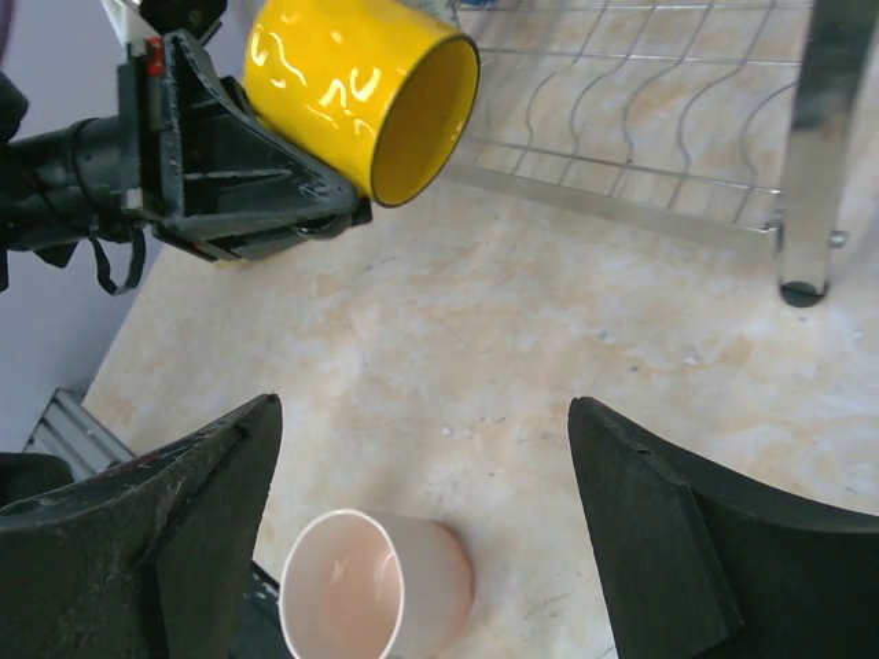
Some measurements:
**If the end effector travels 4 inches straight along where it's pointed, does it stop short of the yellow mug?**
yep

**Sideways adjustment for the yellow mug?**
The lateral offset of the yellow mug from the gripper fingertips is 1.0 inches to the left.

